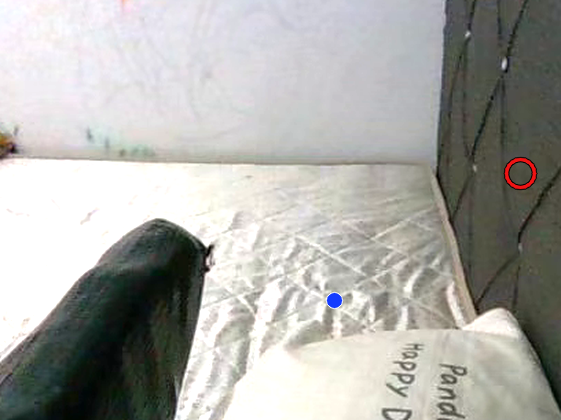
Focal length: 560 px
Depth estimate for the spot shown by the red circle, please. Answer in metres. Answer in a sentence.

The distance between the camera and the spot shown by the red circle comes out to 0.581 meters.

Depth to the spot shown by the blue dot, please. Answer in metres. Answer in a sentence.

Seen from the camera, the spot shown by the blue dot lies at a depth of 0.830 meters.

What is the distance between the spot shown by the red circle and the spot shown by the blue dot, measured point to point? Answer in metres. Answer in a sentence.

The distance of the spot shown by the red circle from the spot shown by the blue dot is about 0.353 meters.

